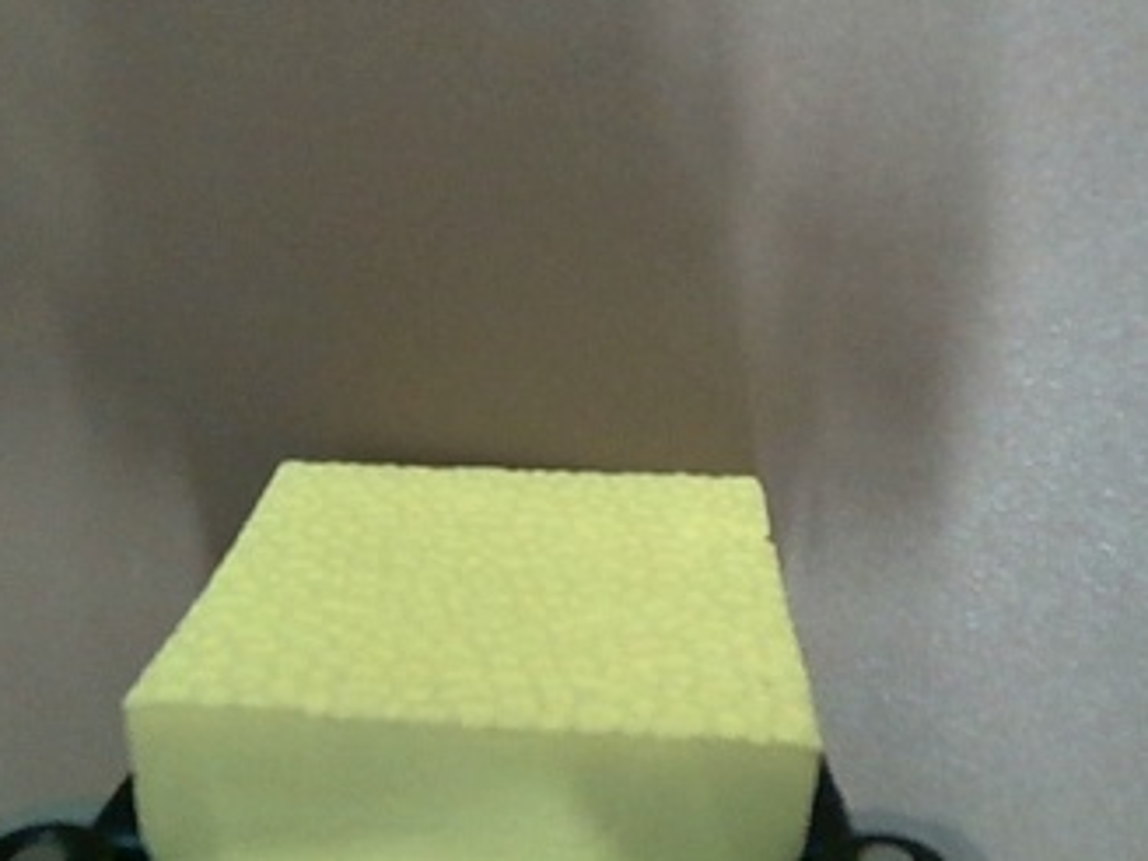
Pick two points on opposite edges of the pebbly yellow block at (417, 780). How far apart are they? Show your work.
True span ≈ 5.7 cm
Edge pixels: (138, 780), (813, 780)
Span in pixels = 813 - 138 = 675 px
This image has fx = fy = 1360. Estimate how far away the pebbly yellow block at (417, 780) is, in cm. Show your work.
Distance from the camera = focal length × true span / span in pixels = 1360 × 5.7 / 675 = 11.5 cm
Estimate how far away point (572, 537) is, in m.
0.148
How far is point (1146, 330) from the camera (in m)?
0.155
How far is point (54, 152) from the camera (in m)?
0.169
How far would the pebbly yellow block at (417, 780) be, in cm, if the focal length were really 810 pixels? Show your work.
Distance from the camera = focal length × true span / span in pixels = 810 × 5.7 / 675 = 6.8 cm
